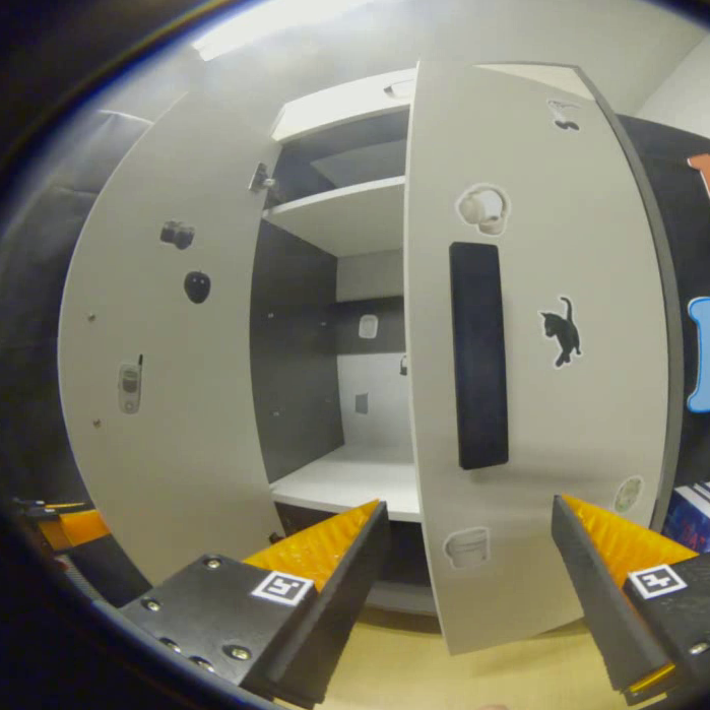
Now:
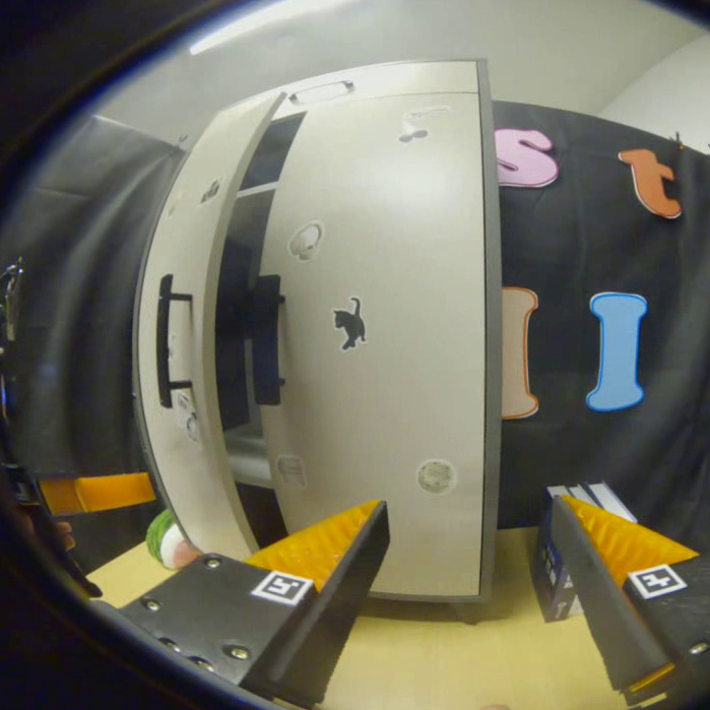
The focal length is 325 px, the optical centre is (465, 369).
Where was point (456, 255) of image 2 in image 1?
[635, 263]
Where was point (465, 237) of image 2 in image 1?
[639, 245]
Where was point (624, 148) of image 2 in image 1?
[690, 154]
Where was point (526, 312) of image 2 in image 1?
hidden
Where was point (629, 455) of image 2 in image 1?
out of view
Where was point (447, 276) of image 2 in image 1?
[631, 285]
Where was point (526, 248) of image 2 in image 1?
hidden
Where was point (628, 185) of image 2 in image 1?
[701, 191]
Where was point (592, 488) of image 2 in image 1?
[709, 486]
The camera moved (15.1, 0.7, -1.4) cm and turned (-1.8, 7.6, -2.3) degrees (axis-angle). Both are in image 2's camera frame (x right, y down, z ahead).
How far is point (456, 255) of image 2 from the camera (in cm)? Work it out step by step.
Match in image 1: (635, 263)
Lens distortion: too large to triangulate
Estimated depth ≈ 32.0 cm
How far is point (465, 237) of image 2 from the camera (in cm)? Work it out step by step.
Match in image 1: (639, 245)
Lens distortion: too large to triangulate
Estimated depth ≈ 31.9 cm
